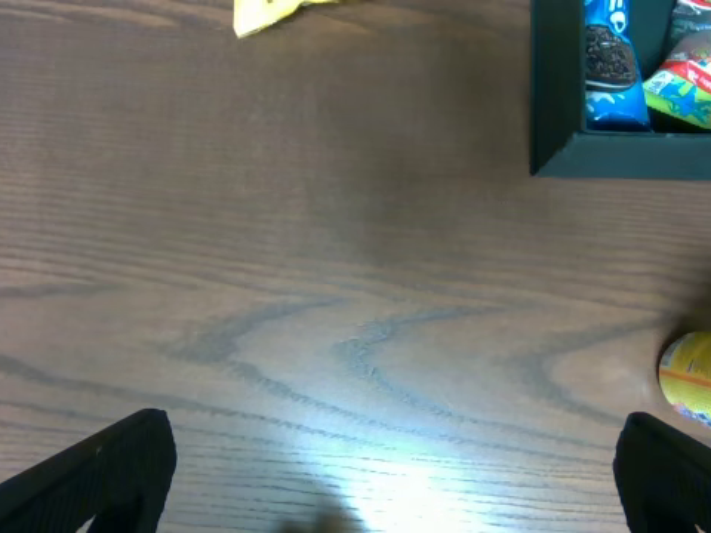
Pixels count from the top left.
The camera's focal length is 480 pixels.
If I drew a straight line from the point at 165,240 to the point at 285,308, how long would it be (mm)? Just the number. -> 92
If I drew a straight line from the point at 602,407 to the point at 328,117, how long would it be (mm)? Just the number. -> 257
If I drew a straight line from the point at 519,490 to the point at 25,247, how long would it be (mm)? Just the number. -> 357
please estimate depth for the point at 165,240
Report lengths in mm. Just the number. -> 325
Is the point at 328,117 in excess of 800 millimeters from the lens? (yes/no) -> No
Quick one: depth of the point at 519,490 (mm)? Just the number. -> 292
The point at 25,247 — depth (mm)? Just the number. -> 333
